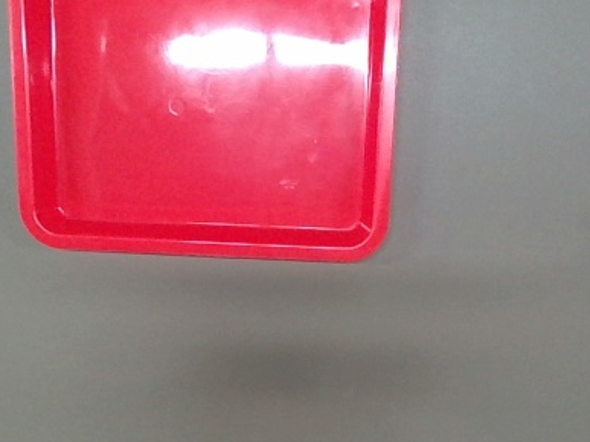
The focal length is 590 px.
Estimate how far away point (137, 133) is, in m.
0.54
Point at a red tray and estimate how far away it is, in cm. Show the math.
Location: (205, 86)
Edge pixels: (13, 91), (394, 107)
Apparent size = √((394 − 13)² + (107 − 91)²) = 381 px
Physical size ≈ 33.0 cm
Depth = focal length × physical size / apparent size = 590 × 33.0 / 381 = 51.1 cm
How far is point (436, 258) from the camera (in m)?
0.56
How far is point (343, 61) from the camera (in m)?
0.53
